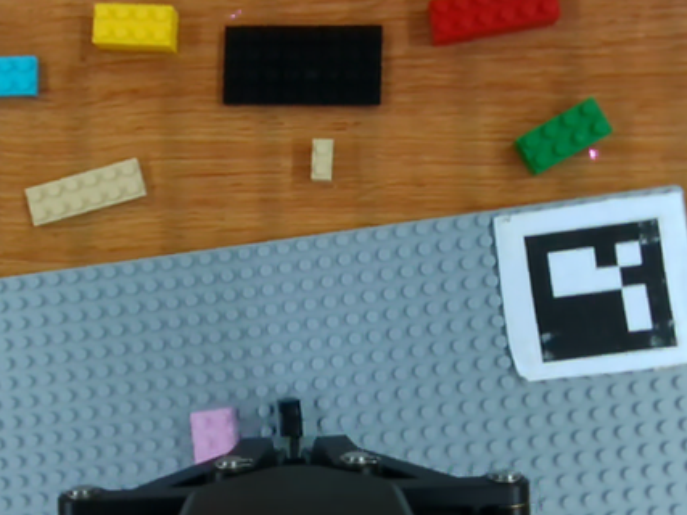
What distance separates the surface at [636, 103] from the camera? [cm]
29.4 cm
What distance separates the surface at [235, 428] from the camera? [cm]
28.4 cm
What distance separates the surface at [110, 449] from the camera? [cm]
29.1 cm
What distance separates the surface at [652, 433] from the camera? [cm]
28.5 cm
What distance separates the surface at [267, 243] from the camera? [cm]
29.5 cm
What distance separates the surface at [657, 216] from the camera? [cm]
28.9 cm
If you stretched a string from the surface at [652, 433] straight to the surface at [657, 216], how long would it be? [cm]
8.3 cm
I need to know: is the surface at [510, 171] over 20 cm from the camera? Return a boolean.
true
